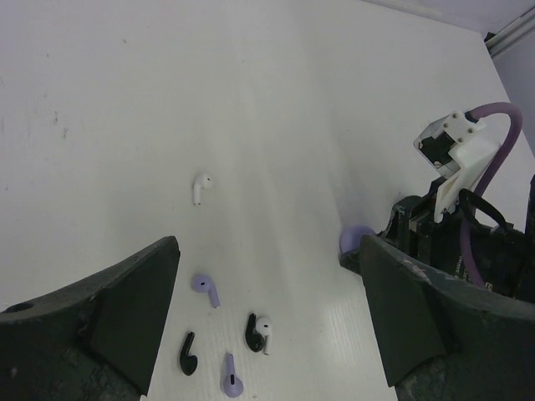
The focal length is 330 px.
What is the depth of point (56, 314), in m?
0.068
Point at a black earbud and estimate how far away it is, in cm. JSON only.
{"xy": [185, 355], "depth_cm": 26.4}
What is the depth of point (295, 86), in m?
0.415
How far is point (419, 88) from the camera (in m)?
0.529
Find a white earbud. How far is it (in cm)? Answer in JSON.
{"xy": [201, 187], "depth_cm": 31.8}
